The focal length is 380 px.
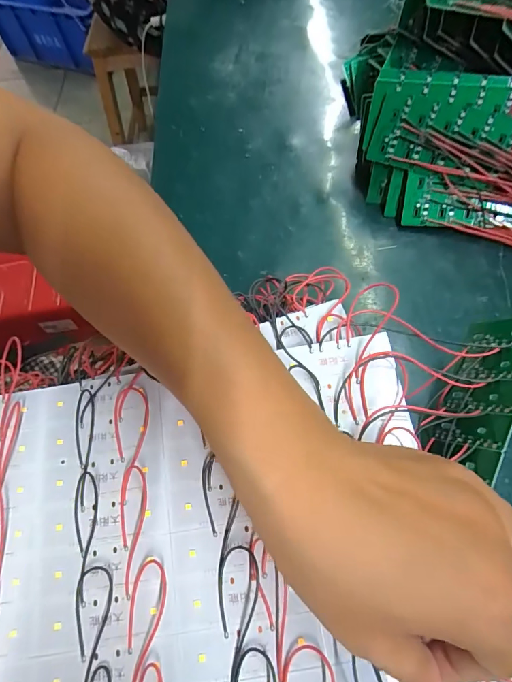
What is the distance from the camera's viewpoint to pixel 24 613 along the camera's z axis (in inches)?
7.19

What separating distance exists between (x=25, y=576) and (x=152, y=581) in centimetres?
6.7

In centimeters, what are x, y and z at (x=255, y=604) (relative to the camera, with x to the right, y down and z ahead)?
(0.0, 13.1, 18.1)

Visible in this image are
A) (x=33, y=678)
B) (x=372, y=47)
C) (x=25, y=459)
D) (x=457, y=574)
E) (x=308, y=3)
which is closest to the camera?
(x=457, y=574)

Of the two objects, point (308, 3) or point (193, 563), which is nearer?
point (193, 563)

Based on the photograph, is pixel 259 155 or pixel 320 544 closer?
pixel 320 544

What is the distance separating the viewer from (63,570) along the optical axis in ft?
0.621

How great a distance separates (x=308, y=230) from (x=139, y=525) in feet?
0.874

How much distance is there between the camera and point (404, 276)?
12.50 inches

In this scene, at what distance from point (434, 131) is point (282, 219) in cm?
13.1

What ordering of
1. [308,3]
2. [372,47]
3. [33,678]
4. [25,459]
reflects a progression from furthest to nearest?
[308,3] → [372,47] → [25,459] → [33,678]

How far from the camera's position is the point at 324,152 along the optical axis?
392 mm

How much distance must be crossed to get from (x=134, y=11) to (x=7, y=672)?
4.006 feet

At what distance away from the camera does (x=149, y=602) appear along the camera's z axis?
18.3 centimetres

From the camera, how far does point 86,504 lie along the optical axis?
202mm

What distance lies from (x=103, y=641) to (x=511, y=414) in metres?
0.233

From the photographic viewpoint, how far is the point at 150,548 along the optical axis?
7.58 inches

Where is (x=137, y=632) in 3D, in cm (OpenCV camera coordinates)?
(-5.9, 14.5, 17.8)

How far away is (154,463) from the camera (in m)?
0.210

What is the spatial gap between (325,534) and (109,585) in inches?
5.12

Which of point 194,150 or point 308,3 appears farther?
point 308,3

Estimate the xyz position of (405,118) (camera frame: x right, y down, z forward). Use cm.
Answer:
(11.5, -17.0, 31.1)

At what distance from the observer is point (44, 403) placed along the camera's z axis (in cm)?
22.5
